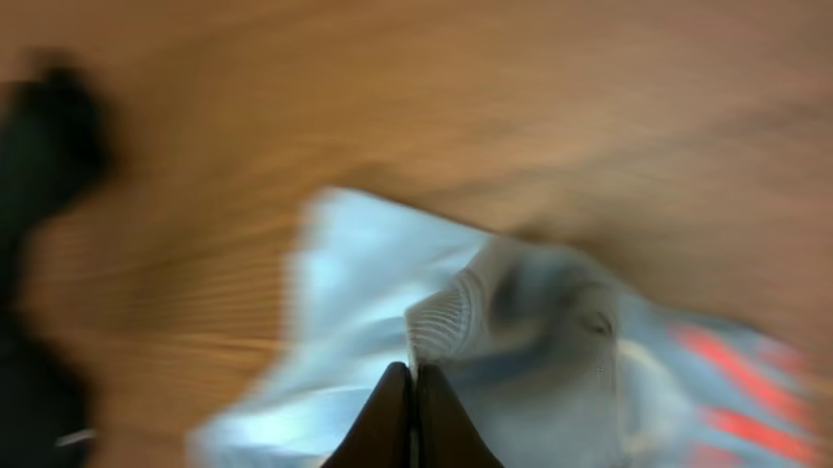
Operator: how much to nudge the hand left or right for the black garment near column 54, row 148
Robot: 25.6 cm to the left
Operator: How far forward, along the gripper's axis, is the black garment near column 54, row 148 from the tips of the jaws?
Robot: 22.1 cm
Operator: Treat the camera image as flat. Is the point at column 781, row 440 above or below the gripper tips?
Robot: below
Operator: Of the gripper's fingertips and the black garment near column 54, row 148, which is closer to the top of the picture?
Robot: the black garment near column 54, row 148
